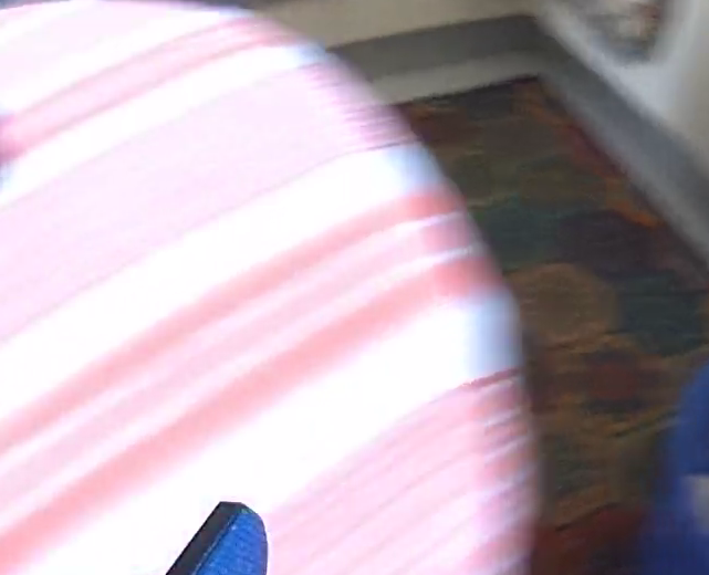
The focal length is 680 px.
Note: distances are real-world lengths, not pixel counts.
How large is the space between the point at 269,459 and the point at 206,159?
0.451 feet

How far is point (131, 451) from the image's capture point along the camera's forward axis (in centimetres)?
20.2

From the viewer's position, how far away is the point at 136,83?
1.093 feet

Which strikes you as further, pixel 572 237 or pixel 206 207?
pixel 572 237

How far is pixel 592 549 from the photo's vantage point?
1.964 ft

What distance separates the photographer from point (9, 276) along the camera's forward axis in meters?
0.249

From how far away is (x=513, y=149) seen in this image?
1011 mm

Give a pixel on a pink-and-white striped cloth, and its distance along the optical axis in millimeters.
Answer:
[76, 367], 220 millimeters

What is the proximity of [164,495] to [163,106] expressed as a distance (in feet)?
0.636

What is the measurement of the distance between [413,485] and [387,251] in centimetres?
9.2

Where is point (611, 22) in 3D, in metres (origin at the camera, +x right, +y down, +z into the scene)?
(0.318, -0.352, 0.808)

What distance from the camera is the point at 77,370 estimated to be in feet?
0.719

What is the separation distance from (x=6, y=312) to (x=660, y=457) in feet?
2.088

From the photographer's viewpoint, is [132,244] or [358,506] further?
[132,244]

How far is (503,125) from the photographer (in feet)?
3.462

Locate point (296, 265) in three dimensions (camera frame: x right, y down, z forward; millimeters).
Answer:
(-21, -8, 250)

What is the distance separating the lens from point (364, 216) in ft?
0.870

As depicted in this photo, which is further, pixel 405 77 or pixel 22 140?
pixel 405 77
